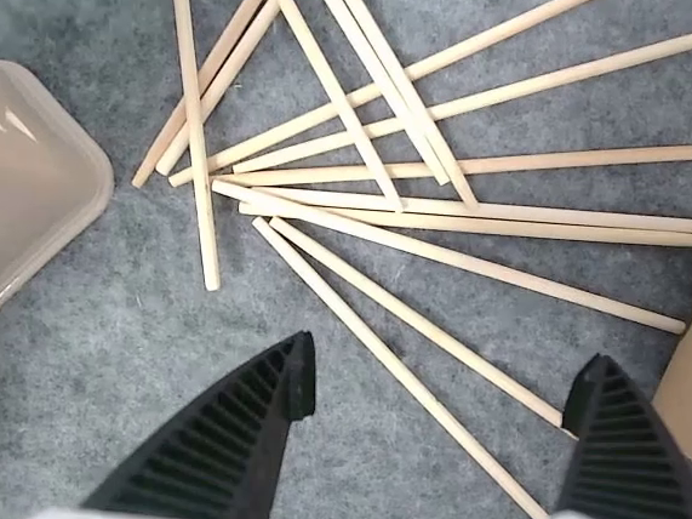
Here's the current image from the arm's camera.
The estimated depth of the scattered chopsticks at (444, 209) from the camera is 21 cm.
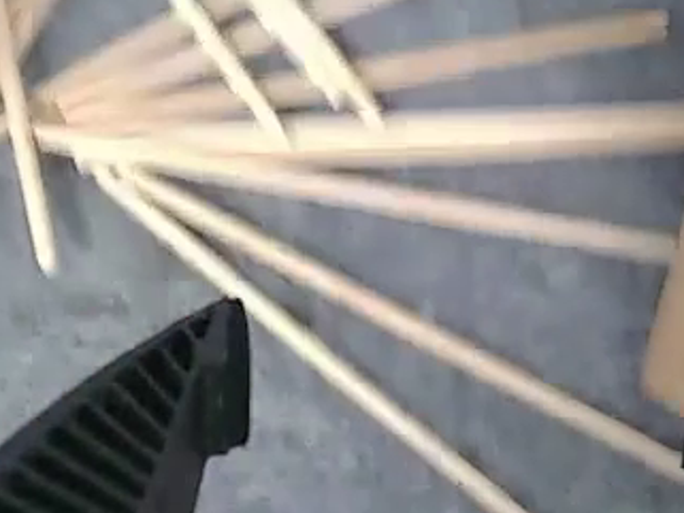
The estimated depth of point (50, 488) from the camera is 10 cm.
